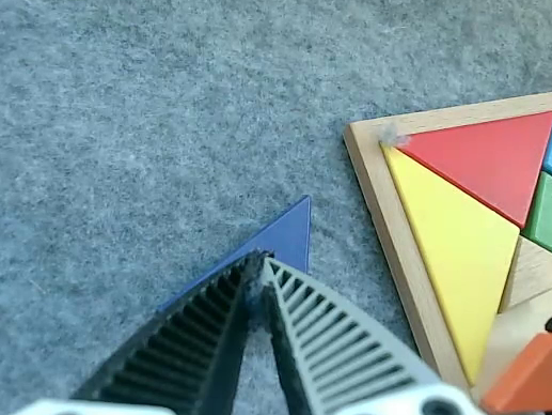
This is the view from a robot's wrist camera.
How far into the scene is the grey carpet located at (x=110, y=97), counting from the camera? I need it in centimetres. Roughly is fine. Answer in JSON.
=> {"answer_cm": 17}
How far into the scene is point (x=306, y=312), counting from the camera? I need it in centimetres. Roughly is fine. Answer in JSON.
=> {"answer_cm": 11}
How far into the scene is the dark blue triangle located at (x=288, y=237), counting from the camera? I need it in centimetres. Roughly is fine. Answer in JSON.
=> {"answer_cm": 17}
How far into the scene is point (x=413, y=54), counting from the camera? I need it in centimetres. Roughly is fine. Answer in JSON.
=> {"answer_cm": 22}
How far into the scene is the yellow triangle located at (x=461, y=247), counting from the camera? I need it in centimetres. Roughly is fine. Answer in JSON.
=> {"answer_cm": 18}
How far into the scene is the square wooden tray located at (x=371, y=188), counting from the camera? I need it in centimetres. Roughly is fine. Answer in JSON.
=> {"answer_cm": 18}
